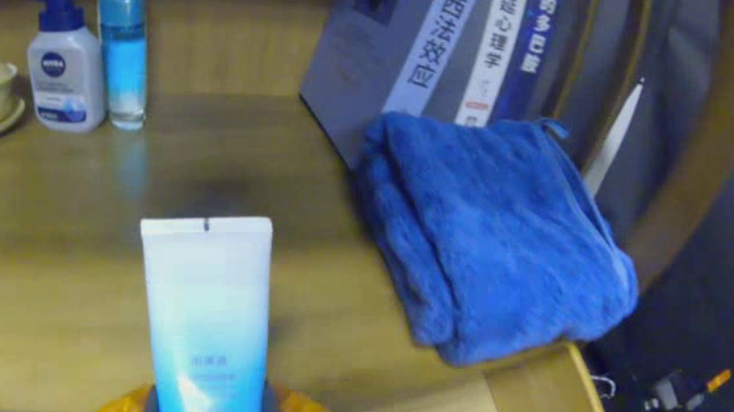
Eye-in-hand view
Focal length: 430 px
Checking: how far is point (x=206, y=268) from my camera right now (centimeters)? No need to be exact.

Approx. 10 centimeters

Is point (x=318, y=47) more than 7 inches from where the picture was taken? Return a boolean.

True

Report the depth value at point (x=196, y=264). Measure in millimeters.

Approx. 102 millimeters

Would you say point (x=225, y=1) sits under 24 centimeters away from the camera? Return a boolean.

False

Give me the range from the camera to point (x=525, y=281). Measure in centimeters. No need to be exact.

Approx. 21 centimeters

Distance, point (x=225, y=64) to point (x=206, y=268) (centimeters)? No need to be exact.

Approx. 36 centimeters

